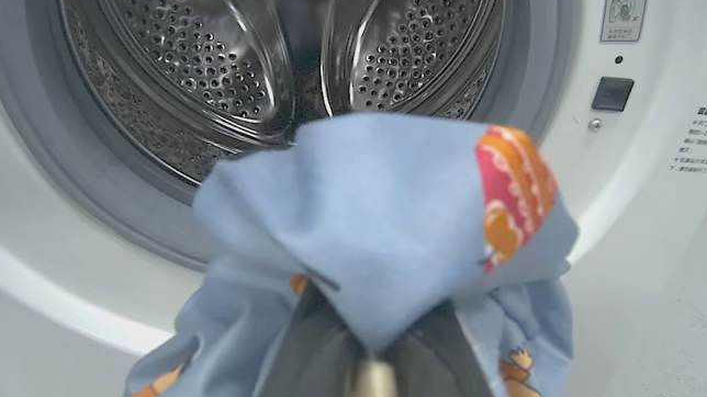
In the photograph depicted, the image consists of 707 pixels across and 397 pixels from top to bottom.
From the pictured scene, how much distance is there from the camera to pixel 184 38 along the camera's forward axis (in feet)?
2.047

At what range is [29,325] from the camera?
38.7 cm

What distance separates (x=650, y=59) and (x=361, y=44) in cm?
38.5

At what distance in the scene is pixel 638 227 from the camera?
36.4 cm

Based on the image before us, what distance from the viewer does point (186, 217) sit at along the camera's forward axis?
0.404 metres

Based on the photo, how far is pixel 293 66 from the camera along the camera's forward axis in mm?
650

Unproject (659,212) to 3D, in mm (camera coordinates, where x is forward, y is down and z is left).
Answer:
(357, 10, -211)

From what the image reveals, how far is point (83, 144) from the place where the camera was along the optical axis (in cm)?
34.8

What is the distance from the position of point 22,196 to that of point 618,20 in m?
0.371

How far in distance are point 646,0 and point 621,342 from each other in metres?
0.287

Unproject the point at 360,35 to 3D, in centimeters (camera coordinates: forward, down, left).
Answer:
(63.2, -19.2, -1.1)

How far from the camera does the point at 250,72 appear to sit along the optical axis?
655 millimetres

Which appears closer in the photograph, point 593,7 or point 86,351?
point 593,7

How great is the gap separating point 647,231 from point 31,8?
15.83 inches

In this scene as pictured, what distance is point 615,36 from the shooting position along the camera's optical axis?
297 millimetres

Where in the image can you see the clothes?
(373, 212)
